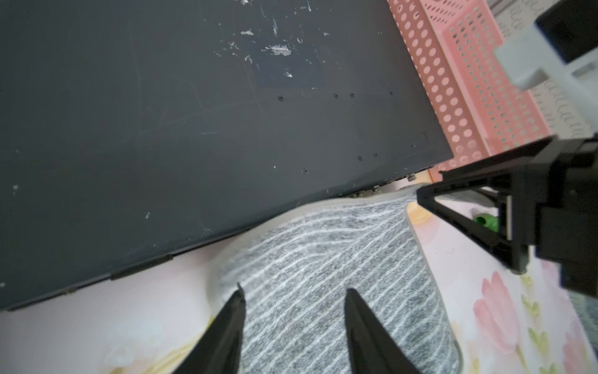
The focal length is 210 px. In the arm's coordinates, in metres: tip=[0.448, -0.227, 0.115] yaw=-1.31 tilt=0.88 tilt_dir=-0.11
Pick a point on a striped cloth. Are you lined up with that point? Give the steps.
Striped cloth: pixel (323, 259)
Spot straight below the gripper: (261, 286)
Offset right in the picture ~ 0.051 m
Offset up in the picture ~ 0.017 m
Picture right, in the arm's axes = (cos(yaw), sin(yaw)) = (cos(-1.31), sin(-1.31)) = (0.258, -0.966)
Picture up, in the arm's axes = (-sin(yaw), cos(yaw)) = (0.966, 0.258)
Move = offset right * picture right + offset up * picture up = 0.051 * (0.258, -0.966) + 0.017 * (0.966, 0.258) = (0.030, -0.045) m
Target = tip + move = (0.448, -0.227) + (0.030, -0.045) = (0.478, -0.272) m
Length of the move = sqrt(0.030**2 + (-0.045)**2) = 0.054 m
Lined up (within 0.02 m)? 0.054 >= 0.02, so no
